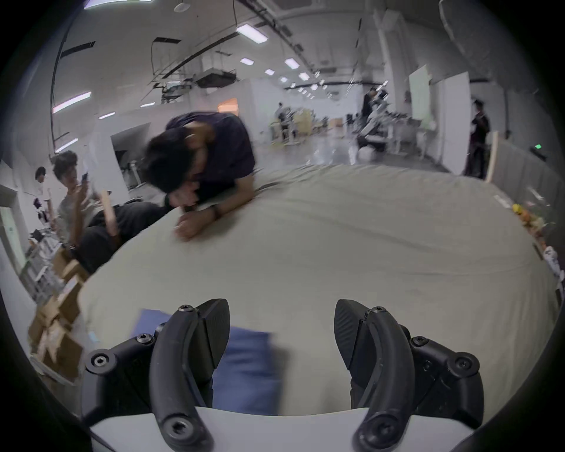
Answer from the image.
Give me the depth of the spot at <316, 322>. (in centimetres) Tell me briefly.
The camera sees the spot at <316, 322> at a depth of 22.0 centimetres.

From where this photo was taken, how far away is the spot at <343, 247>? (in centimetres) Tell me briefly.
Seen from the camera, the spot at <343, 247> lies at a depth of 34.0 centimetres.

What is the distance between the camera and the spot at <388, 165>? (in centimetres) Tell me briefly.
The estimated depth of the spot at <388, 165> from the camera is 240.3 centimetres.

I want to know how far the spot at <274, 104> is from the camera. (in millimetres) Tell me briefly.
The spot at <274, 104> is at a depth of 5774 millimetres.

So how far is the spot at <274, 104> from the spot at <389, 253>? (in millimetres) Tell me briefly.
Going straight from the spot at <274, 104> to the spot at <389, 253> covers 7503 millimetres.

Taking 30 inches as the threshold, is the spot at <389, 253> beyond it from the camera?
no

